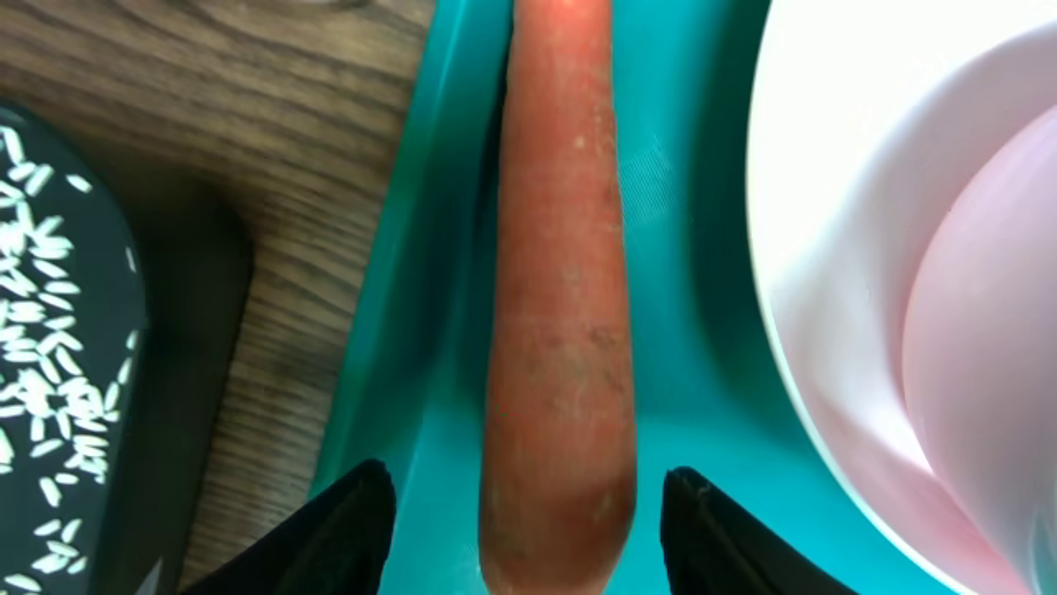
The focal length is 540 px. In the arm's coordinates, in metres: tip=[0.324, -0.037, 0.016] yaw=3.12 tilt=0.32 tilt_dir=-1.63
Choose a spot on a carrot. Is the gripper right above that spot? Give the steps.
Carrot: pixel (559, 415)
Spot straight below the gripper: (524, 488)
Offset right in the picture ≈ 0.005 m
Offset up in the picture ≈ 0.019 m
Picture right, in the arm's axes = (cos(yaw), sin(yaw)) = (cos(3.12), sin(3.12)) = (-1.000, 0.022)
Picture up, in the arm's axes = (-sin(yaw), cos(yaw)) = (-0.022, -1.000)
Move = offset right × picture right + offset up × picture up = 0.005 × (-1.000, 0.022) + 0.019 × (-0.022, -1.000) = (-0.005, -0.019) m
New position = tip + move = (0.324, -0.037) + (-0.005, -0.019) = (0.319, -0.056) m
Distance to move = √((-0.005)² + (-0.019)²) = 0.01965 m
Lined up (within 0.02 m)? 0.01965 < 0.02, so yes
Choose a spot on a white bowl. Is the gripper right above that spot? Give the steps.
White bowl: pixel (904, 83)
Spot straight below the gripper: (524, 488)
Offset right in the picture ≈ 0.069 m
Offset up in the picture ≈ 0.074 m
Picture right, in the arm's axes = (cos(yaw), sin(yaw)) = (cos(3.12), sin(3.12)) = (-1.000, 0.022)
Picture up, in the arm's axes = (-sin(yaw), cos(yaw)) = (-0.022, -1.000)
Move = offset right × picture right + offset up × picture up = 0.069 × (-1.000, 0.022) + 0.074 × (-0.022, -1.000) = (-0.071, -0.072) m
New position = tip + move = (0.324, -0.037) + (-0.071, -0.072) = (0.253, -0.109) m
Distance to move = √((-0.071)² + (-0.072)²) = 0.101 m
Lined up (within 0.02 m)? 0.101 ≥ 0.02, so no
